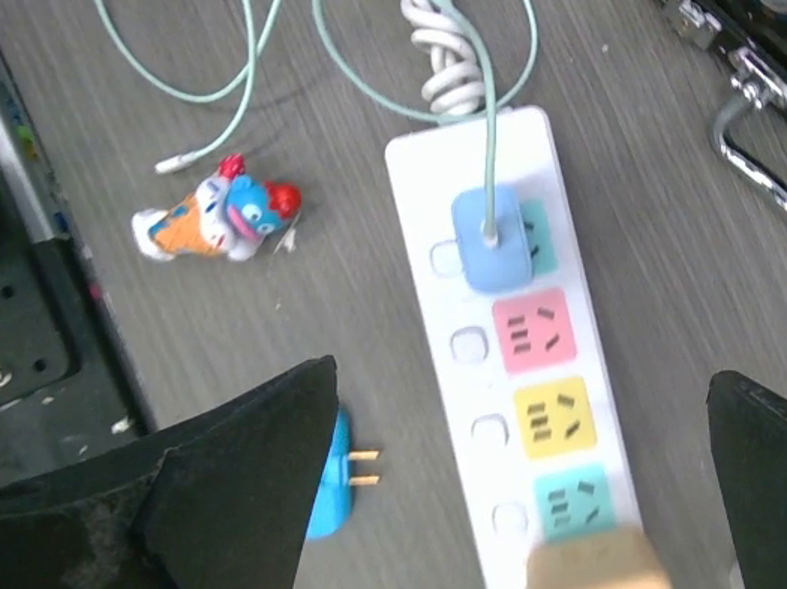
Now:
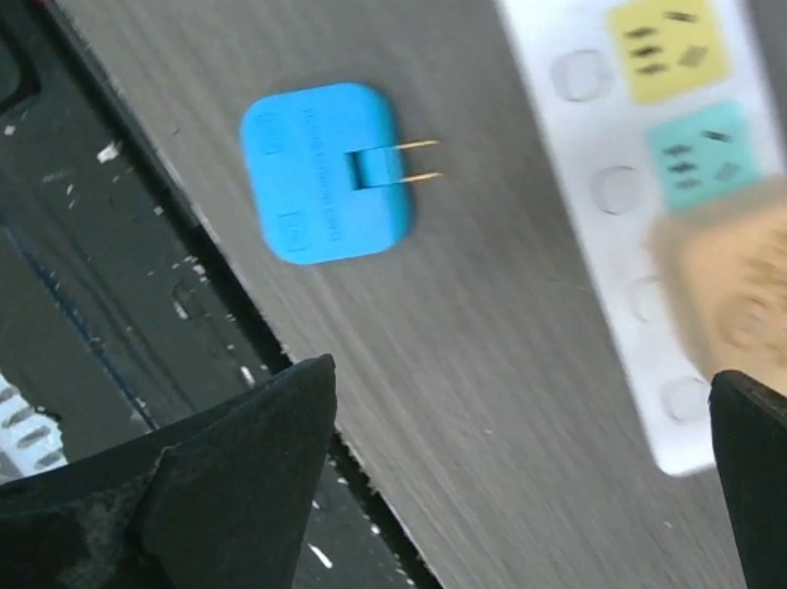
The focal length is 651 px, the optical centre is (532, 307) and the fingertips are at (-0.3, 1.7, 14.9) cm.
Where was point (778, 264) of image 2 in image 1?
out of view
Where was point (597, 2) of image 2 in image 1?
[508, 383]
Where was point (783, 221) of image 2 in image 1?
out of view
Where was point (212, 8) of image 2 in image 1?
[226, 331]
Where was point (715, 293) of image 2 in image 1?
out of view
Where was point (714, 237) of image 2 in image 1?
out of view
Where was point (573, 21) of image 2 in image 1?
[489, 393]
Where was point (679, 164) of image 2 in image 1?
[557, 505]
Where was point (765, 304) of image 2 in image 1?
out of view
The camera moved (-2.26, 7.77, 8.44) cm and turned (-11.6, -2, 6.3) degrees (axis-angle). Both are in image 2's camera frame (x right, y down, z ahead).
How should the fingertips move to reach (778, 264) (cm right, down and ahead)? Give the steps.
In image 1: out of view, so can't triangulate
Depth by eye ≈ 17.8 cm
Right of the camera = (x − centre x) × depth / focal length = (778 − 532) × 17.8 / 651 = 6.7 cm
Down from the camera = (y − centre y) × depth / focal length = (264 − 307) × 17.8 / 651 = -1.2 cm
Offset = (right, down, depth) − fingertips = (6.7, -1.2, 17.8) − (-0.3, 1.7, 14.9) = (7.0, -2.9, 2.9) cm
Between the fingers? no
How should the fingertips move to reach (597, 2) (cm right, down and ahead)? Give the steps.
In image 1: (508, 383)
Lens distortion: small
With the camera's turn undone = (508, 383) rotated by (11.6, 2, -6.3) degrees = (532, 252)
Disparity in y = 252 − 2 = 250 px
Pixels from centre = 252 − 307 = -55 px
Depth = (focal length × move down − pixels from centre × move ahead) / disparity = (651 × 7.77 − (-55) × 8.44) / 250 = (5058.27 − (-464.2)) / 250 = 5522.47 / 250 = 22.1 cm
Right of the camera = (x − centre x) × depth / focal length = (597 − 532) × 22.1 / 651 = 2.2 cm
Down from the camera = (y − centre y) × depth / focal length = (2 − 307) × 22.1 / 651 = -10.4 cm
Offset = (right, down, depth) − fingertips = (2.2, -10.4, 22.1) − (-0.3, 1.7, 14.9) = (2.5, -12.1, 7.2) cm
Between the fingers? no
